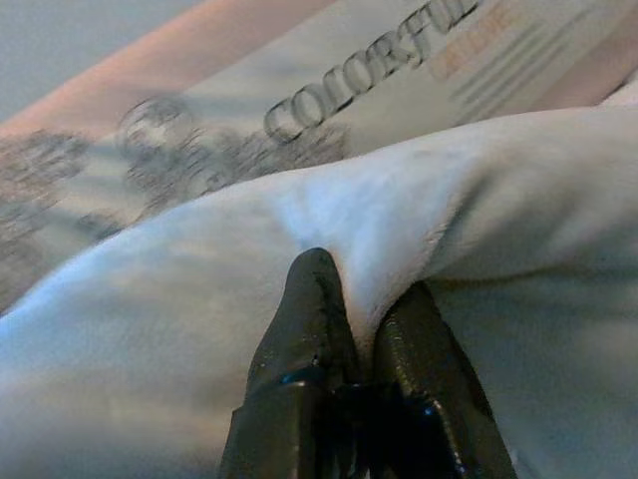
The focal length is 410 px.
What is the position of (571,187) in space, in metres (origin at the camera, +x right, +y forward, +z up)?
(0.050, 0.079, 0.010)

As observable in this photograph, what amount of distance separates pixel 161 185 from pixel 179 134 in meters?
0.071

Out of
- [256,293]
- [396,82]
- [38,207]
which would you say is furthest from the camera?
[396,82]

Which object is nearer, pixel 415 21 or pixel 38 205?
pixel 38 205

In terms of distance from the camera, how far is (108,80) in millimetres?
506

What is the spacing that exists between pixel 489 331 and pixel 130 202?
50.1 cm

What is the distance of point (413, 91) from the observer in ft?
2.021

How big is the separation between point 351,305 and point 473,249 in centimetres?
2.4

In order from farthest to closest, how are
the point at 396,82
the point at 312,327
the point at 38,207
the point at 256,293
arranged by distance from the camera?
the point at 396,82
the point at 38,207
the point at 256,293
the point at 312,327

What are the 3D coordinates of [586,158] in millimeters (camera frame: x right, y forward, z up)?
(57, 84, 17)

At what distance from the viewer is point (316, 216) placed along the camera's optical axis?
0.101m

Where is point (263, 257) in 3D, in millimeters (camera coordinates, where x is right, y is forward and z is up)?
(-14, 105, -6)

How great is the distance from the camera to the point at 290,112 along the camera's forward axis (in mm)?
563

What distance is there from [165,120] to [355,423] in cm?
53.2

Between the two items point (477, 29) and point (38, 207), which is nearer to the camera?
point (38, 207)

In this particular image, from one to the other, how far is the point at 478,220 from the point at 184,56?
55.4 centimetres

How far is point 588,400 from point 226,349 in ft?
0.271

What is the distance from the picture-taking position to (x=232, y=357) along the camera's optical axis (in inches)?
3.31

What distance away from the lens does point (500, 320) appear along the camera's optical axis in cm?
9.2

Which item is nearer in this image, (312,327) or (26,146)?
(312,327)

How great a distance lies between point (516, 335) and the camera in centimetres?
9.3

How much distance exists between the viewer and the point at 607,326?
0.289 ft

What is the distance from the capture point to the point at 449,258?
0.070m
